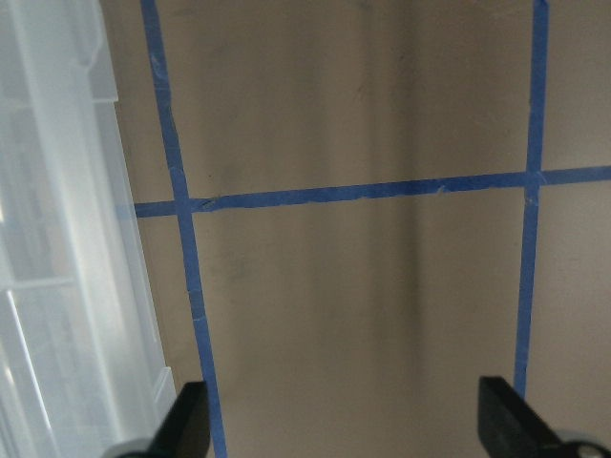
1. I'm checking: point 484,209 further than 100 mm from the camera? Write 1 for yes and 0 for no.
1
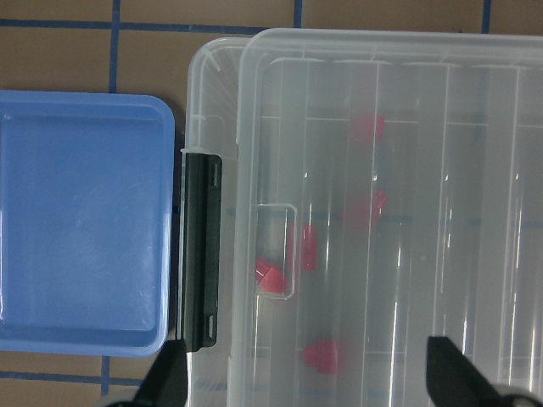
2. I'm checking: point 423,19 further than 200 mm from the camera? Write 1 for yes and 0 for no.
1
